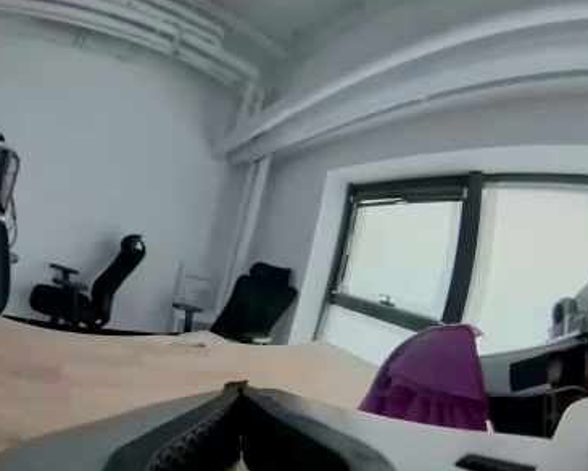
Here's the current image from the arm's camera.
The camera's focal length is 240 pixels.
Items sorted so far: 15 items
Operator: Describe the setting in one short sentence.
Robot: It is an office-like room with a wooden tabletop, pale walls and a large window.
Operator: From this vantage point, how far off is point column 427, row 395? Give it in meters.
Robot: 0.15 meters
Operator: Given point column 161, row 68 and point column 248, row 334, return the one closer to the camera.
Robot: Point column 248, row 334
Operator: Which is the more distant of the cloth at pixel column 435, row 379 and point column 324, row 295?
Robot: Point column 324, row 295
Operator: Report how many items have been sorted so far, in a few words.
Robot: 15 items
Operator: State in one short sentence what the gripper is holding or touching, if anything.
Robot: The gripper does not appear to be holding anything.
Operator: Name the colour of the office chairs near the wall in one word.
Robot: Black
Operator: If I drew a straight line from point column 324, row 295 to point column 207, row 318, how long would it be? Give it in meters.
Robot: 1.01 meters
